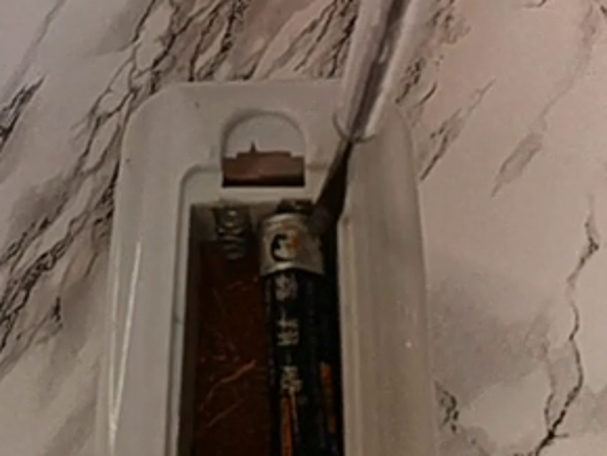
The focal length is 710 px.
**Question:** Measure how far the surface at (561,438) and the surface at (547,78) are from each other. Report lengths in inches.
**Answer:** That's roughly 3.7in.

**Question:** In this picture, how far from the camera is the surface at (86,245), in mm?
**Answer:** I'd say 212mm.

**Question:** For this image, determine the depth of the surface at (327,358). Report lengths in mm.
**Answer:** It's 96mm away.

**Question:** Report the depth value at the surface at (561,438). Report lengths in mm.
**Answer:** I'd estimate 133mm.

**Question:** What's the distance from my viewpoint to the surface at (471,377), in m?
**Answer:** About 0.147m from the camera.

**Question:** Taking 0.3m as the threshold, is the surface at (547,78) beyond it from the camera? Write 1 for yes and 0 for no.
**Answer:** 0

